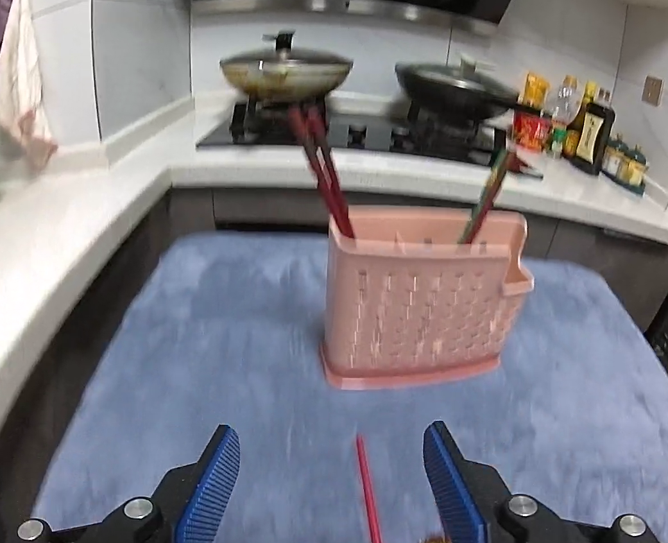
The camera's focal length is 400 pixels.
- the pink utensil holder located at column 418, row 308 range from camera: 0.310 meters
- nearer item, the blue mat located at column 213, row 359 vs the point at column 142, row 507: The point at column 142, row 507
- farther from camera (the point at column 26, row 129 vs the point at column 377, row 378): The point at column 26, row 129
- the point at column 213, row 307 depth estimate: 0.430 meters
